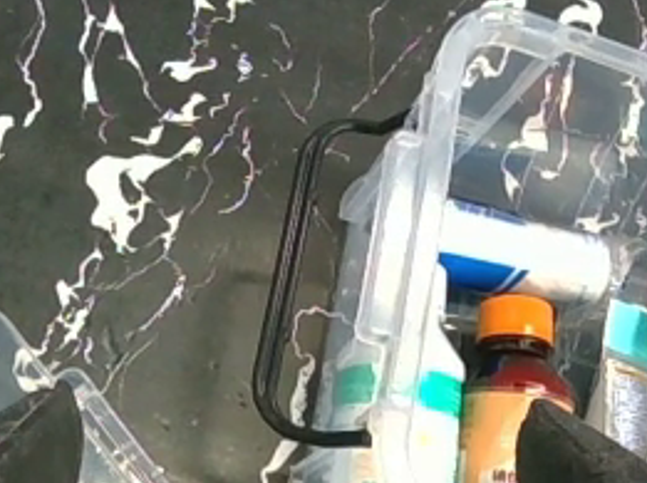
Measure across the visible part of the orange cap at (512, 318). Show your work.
Real span ≈ 2.8 cm
Edges: (480, 317), (554, 320)
Span in pixels = √((554 − 480)² + (320 − 317)²) = 74 px
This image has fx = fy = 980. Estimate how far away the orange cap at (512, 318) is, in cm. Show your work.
Distance = focal length × real span / span in pixels = 980 × 2.8 / 74 = 37.1 cm
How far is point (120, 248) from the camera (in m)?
0.37
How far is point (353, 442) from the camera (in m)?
0.28
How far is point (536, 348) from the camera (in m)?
0.37
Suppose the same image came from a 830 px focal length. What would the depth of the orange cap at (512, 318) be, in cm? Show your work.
Distance = focal length × real span / span in pixels = 830 × 2.8 / 74 = 31.4 cm
